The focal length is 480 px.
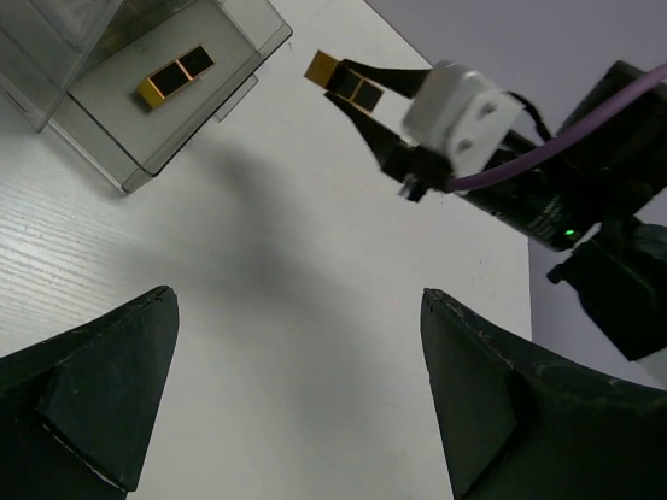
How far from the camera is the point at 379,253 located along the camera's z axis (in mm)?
589

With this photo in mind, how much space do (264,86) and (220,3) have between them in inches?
3.76

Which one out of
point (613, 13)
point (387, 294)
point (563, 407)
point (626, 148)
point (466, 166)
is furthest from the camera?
point (613, 13)

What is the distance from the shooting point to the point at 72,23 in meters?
0.252

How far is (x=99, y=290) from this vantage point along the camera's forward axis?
351mm

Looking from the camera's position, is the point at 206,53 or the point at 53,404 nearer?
the point at 53,404

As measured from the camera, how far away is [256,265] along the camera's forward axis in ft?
1.500

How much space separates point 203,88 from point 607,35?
1.946ft

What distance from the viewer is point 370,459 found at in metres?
0.508

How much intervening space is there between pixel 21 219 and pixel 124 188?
0.078m

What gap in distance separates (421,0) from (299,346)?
1.715 ft

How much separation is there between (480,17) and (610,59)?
0.216 meters

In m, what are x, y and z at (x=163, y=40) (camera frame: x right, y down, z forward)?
(-0.160, -0.197, 0.434)

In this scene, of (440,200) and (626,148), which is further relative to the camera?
(440,200)

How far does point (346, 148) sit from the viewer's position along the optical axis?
1.920 feet

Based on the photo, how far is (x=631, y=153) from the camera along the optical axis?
275mm

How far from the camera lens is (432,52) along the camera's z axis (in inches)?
29.82

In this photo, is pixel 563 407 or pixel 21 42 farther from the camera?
pixel 21 42

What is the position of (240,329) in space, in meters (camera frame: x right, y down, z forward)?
(-0.085, 0.073, 0.431)

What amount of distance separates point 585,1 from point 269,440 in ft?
2.248

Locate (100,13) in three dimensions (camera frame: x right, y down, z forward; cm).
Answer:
(-12.1, -12.3, 23.7)

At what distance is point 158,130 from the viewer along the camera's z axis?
0.413 m

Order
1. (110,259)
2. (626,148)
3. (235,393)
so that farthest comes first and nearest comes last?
(235,393), (110,259), (626,148)
